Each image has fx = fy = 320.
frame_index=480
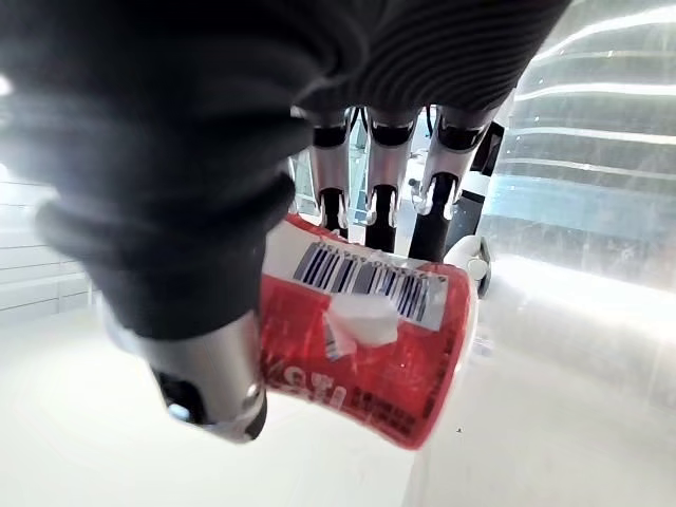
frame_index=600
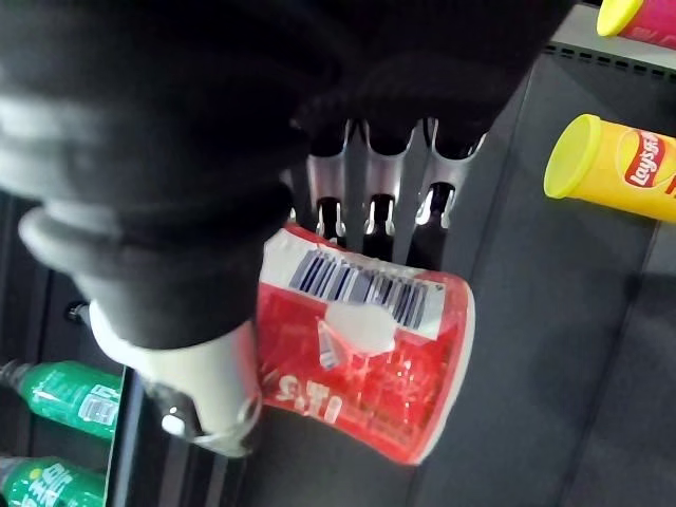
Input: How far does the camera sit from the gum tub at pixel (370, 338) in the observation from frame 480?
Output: 9.0 cm, roughly.
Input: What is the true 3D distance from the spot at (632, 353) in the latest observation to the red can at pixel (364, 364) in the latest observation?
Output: Close to 48.4 cm.
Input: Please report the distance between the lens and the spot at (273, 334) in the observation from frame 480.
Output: That's 9.2 cm.
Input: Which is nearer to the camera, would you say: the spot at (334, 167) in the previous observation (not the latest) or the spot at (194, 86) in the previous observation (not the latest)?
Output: It's the spot at (194, 86) in the previous observation (not the latest).
